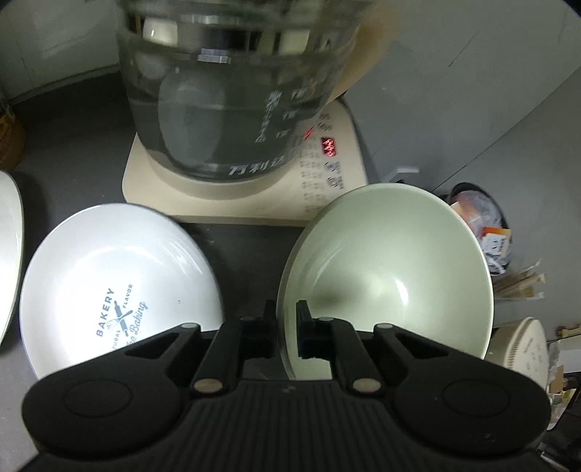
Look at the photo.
Operator: how far is the spot at pixel (479, 317) from the spot at pixel (84, 122) in real life
Measure in millimetres. Answer in JSON.
Robot: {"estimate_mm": 416}
Operator: how far is the spot at pixel (361, 294) from the spot at pixel (358, 154) in real life
Measure in millimetres. Answer in JSON.
Robot: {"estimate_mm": 148}
Operator: how far is the spot at pixel (321, 441) from the spot at pixel (186, 305) in real life
Measure in millimetres. Answer in JSON.
Robot: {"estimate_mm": 165}
Operator: Range to the spot at pixel (361, 294)? Measure in millimetres. Answer in JSON.
Robot: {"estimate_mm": 202}
